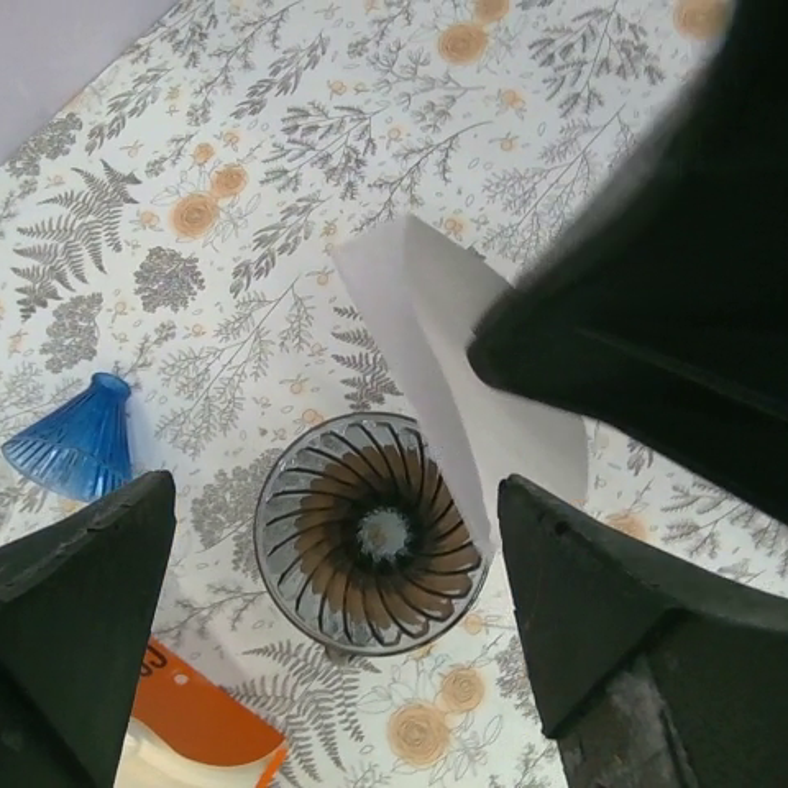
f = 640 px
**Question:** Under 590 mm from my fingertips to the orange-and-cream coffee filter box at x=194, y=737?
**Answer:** yep

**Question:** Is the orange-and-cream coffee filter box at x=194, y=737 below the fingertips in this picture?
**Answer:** yep

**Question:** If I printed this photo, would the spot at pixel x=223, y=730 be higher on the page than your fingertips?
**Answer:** nope

